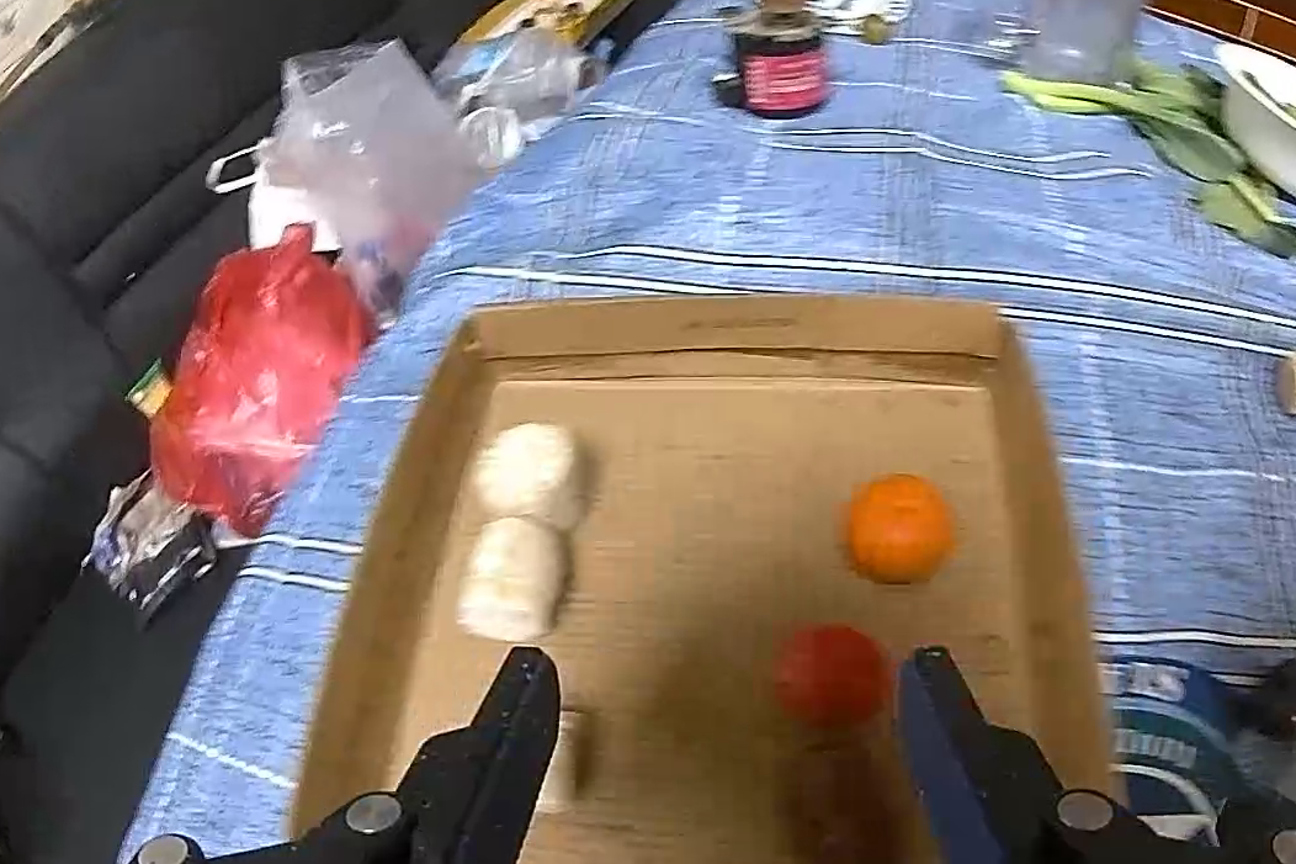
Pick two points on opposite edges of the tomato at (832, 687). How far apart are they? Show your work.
Actual size ≈ 2.9 cm
Edge pixels: (832, 624), (832, 730)
Apparent size = 730 - 624 = 106 px
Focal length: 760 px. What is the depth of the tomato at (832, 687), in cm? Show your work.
Depth = focal length × actual size / apparent size = 760 × 2.9 / 106 = 20.8 cm
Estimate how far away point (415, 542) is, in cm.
23.3
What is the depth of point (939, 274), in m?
0.291
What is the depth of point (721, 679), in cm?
21.7
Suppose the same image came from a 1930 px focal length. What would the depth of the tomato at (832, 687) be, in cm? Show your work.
Depth = focal length × actual size / apparent size = 1930 × 2.9 / 106 = 52.8 cm
